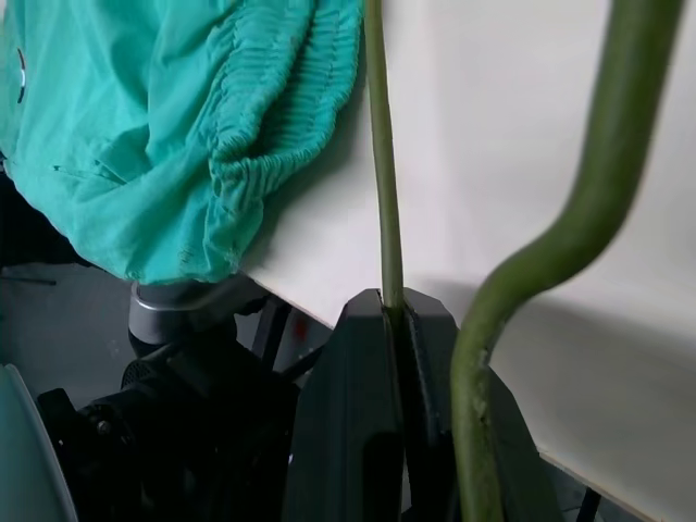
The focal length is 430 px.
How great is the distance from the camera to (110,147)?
17.3 cm

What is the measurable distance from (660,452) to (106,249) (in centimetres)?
18.3

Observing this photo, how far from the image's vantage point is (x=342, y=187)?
13.9 centimetres

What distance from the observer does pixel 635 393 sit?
96mm

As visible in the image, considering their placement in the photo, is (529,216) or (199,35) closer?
(529,216)

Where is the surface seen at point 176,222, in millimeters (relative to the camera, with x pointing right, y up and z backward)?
(-60, 14, -155)

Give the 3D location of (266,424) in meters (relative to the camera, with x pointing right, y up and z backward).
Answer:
(-0.053, -0.114, -0.299)

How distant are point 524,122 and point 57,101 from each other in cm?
23.6

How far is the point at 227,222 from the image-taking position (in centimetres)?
14.1

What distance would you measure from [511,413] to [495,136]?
0.076m

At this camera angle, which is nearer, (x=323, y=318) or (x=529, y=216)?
(x=529, y=216)

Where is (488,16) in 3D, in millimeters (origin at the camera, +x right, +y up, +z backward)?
(39, 65, -113)

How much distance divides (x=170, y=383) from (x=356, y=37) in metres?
0.251

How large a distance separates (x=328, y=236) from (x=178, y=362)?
0.707 feet

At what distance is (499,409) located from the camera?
0.063 meters

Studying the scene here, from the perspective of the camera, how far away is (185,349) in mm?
325

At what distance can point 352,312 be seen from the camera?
0.257ft

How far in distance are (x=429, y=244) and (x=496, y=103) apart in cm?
4.1

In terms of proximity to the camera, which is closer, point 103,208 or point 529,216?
point 529,216

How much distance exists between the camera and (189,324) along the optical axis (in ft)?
1.194

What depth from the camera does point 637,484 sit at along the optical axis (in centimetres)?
9.7
